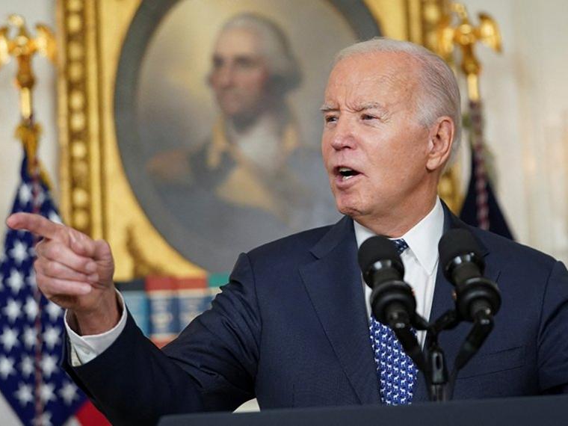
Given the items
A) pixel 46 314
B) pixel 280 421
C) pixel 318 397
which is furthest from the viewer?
pixel 46 314

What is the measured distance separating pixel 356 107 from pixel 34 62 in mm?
6182

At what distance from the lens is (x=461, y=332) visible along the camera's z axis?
5.30 metres

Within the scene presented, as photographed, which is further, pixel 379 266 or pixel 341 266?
pixel 341 266

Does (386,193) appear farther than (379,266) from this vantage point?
Yes

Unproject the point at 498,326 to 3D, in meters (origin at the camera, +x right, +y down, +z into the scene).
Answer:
(0.51, 0.27, 5.31)

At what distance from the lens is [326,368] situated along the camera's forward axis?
525cm

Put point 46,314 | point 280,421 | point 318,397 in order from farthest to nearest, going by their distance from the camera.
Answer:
point 46,314, point 318,397, point 280,421

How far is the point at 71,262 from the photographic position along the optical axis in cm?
404

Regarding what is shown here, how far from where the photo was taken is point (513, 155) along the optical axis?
1212 cm

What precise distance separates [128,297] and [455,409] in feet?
25.7

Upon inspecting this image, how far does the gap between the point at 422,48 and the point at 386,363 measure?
1.02 meters

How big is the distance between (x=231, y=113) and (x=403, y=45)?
5930mm

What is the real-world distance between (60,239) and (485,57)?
332 inches

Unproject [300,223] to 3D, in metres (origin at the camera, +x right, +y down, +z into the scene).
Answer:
(0.08, 0.05, 11.66)

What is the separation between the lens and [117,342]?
453 centimetres

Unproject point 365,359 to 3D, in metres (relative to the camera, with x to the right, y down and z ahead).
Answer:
(0.19, 0.34, 5.21)

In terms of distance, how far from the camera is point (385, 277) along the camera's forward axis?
3.69 m

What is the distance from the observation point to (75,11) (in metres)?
11.5

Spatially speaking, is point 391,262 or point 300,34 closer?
point 391,262

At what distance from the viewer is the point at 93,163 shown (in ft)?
37.2

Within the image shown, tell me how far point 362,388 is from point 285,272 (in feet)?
1.92

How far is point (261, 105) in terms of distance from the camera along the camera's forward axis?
11.8 m
